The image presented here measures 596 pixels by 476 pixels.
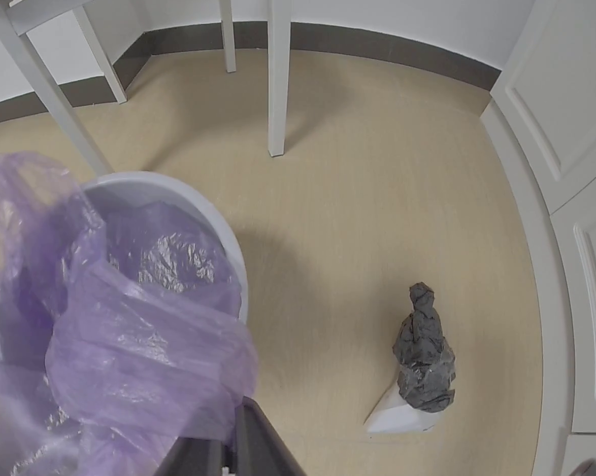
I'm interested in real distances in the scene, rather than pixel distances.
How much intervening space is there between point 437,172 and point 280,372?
524 mm

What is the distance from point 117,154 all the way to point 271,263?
449mm

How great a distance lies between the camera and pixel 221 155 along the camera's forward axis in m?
0.523

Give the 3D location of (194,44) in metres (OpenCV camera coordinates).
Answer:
(-0.297, -0.650, 0.716)

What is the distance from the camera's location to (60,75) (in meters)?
0.484

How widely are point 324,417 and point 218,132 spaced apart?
58.2cm

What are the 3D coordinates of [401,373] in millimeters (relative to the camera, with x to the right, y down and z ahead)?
(151, 180, 336)

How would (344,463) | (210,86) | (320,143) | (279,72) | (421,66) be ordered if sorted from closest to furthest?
(344,463), (279,72), (320,143), (210,86), (421,66)

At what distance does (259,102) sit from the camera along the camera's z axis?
61.5 cm

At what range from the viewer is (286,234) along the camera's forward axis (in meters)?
0.454

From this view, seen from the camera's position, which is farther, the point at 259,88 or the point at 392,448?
the point at 259,88

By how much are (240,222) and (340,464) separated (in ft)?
1.359

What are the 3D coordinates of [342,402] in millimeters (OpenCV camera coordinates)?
(76, 232, 344)

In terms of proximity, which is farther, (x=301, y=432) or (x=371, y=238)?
(x=371, y=238)

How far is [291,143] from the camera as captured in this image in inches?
21.87

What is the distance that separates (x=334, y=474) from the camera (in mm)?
294

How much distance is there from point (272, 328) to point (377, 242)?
0.234 m

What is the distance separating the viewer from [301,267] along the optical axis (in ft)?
1.412

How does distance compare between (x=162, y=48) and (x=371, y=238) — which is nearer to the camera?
(x=371, y=238)

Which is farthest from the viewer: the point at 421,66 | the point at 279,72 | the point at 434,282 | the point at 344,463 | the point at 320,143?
the point at 421,66

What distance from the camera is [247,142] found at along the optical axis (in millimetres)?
546

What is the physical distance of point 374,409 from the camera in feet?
1.099

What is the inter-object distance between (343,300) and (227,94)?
57.1 centimetres
